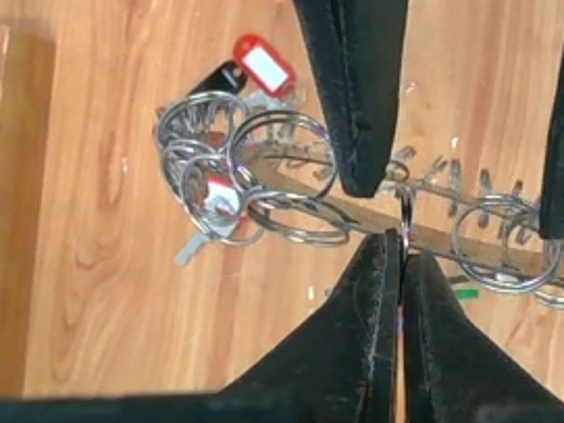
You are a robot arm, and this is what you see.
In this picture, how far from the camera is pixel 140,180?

54.5 cm

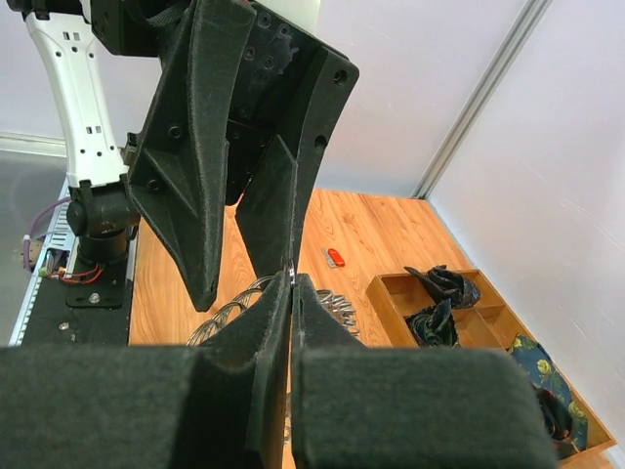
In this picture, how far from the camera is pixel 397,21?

74.9 cm

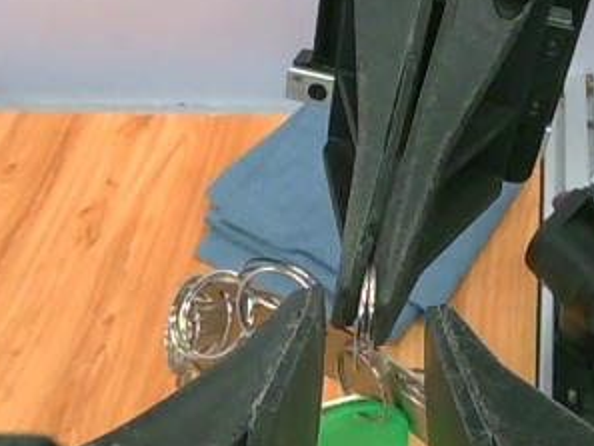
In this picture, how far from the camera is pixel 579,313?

49.4 cm

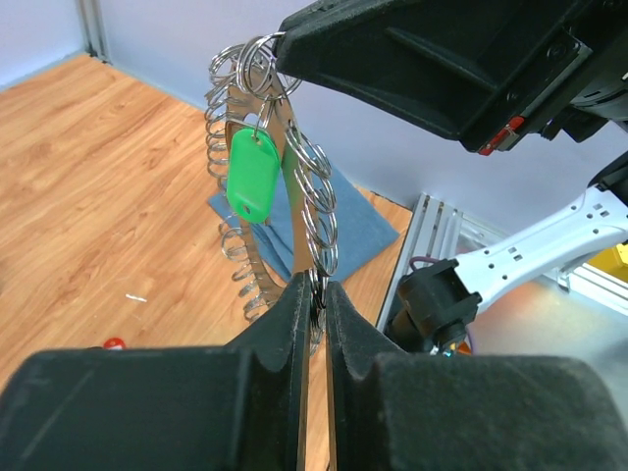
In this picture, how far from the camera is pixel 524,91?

13.6 cm

